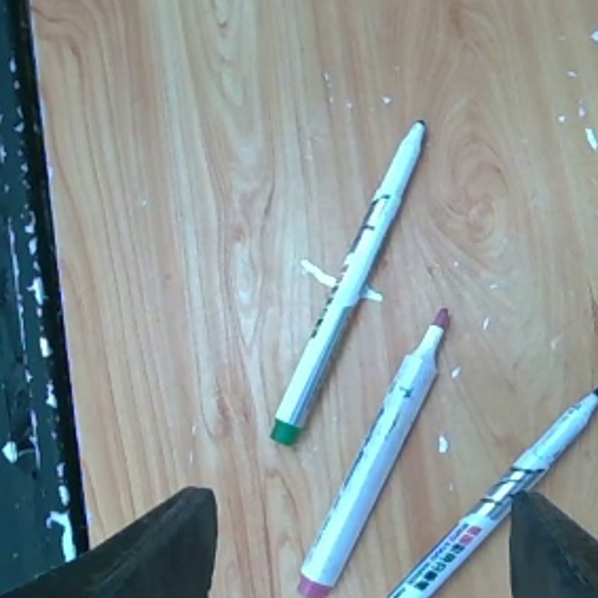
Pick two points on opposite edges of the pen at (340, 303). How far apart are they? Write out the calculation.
Physical size ≈ 12.9 cm
Edge pixels: (279, 442), (421, 124)
Size in the image = sqrt((421 - 279)^2 + (442 - 124)^2) = 348 px
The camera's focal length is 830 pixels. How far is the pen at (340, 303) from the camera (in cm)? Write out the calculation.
Depth = focal length * physical size / size in the image = 830 * 12.9 / 348 = 30.8 cm
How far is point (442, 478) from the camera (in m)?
0.29
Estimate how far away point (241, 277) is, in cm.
31.3
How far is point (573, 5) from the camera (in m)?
0.31
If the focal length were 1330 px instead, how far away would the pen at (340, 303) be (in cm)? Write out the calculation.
Depth = focal length * physical size / size in the image = 1330 * 12.9 / 348 = 49.3 cm
